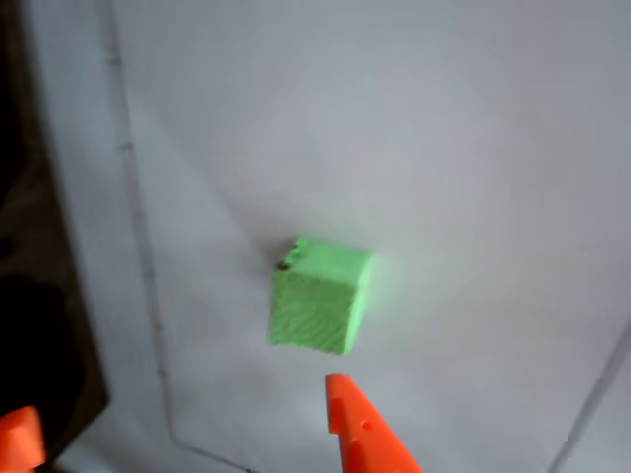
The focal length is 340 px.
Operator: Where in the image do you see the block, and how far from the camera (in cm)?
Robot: (321, 297), 11 cm
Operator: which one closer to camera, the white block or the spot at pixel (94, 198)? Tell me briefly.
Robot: I can't see the white block here.
